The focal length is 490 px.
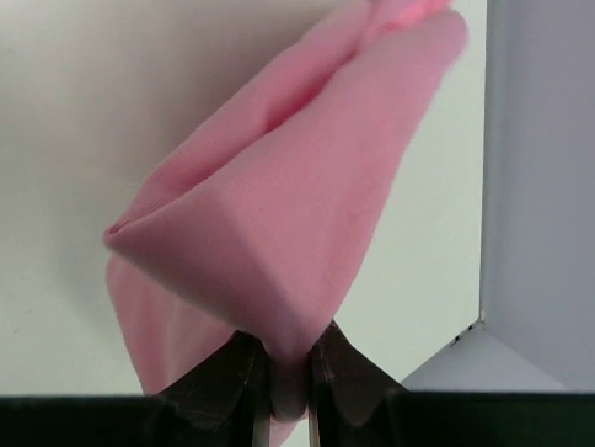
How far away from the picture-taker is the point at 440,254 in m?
0.601

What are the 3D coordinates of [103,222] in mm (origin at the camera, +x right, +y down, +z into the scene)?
(-135, -1, 335)

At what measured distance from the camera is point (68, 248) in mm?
328

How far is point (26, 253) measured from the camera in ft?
1.028

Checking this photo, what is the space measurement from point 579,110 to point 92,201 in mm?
444

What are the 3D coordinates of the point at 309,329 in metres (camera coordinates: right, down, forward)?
(0.003, 0.025, 0.114)

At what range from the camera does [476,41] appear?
471mm

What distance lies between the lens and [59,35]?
10.77 inches

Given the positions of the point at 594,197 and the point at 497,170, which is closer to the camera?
the point at 594,197

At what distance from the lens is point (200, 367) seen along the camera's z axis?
90 millimetres

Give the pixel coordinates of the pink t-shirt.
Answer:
(293,195)

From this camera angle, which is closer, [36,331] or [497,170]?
[36,331]

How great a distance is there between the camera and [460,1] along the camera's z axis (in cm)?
43.8

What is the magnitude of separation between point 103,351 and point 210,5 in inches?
10.63

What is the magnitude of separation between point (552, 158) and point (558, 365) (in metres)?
0.327

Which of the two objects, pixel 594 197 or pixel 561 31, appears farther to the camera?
pixel 594 197

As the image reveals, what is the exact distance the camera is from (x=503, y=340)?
2.486 ft

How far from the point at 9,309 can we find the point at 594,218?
21.68 inches
